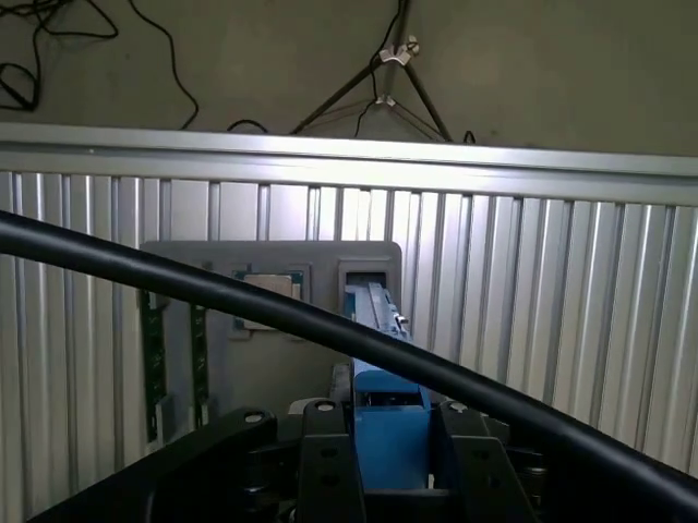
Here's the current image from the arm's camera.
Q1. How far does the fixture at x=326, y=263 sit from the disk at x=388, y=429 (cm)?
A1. 22.8

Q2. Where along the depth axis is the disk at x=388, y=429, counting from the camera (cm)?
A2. 11.3

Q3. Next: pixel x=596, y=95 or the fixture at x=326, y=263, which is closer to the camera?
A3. fixture at x=326, y=263

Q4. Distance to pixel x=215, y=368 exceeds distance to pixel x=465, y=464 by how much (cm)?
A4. 26.5

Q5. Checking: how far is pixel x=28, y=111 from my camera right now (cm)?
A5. 115.9

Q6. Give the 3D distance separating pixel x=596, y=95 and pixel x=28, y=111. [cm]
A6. 154.7

